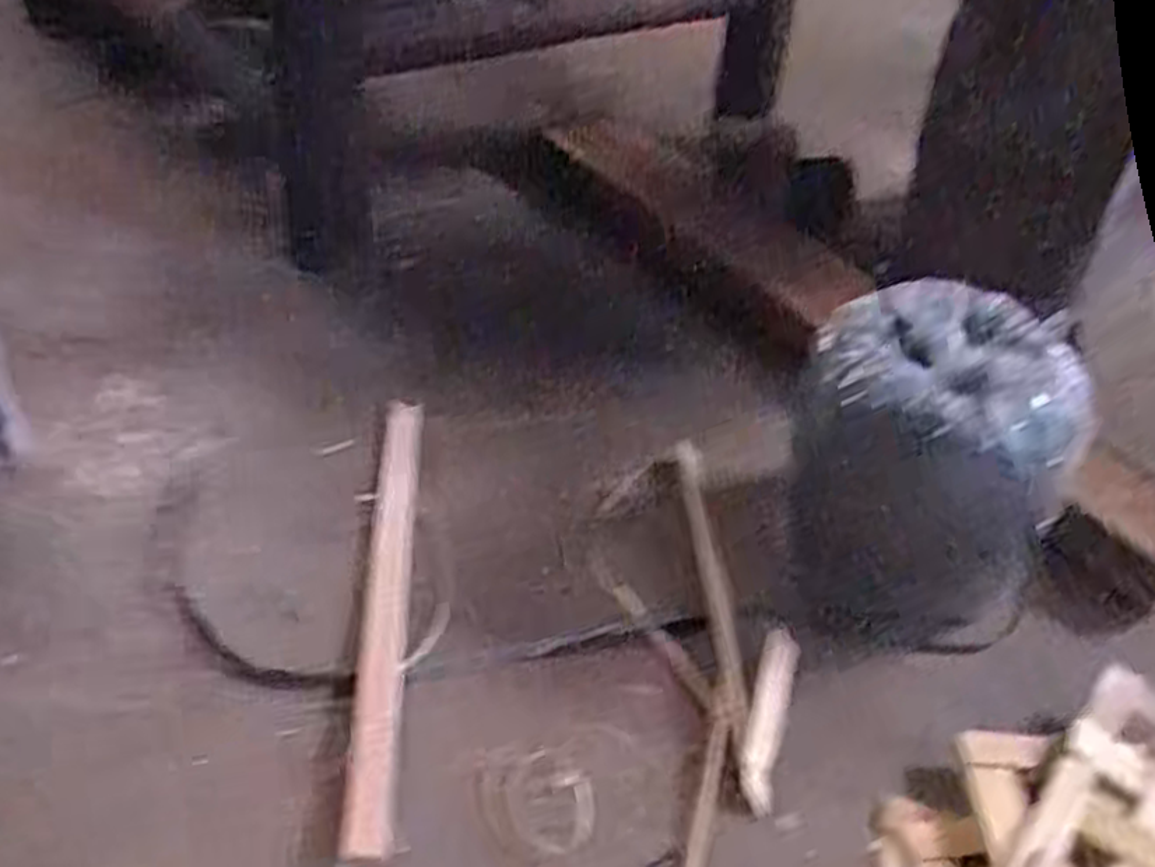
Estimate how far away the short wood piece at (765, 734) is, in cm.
70.1
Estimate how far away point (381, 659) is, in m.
0.761
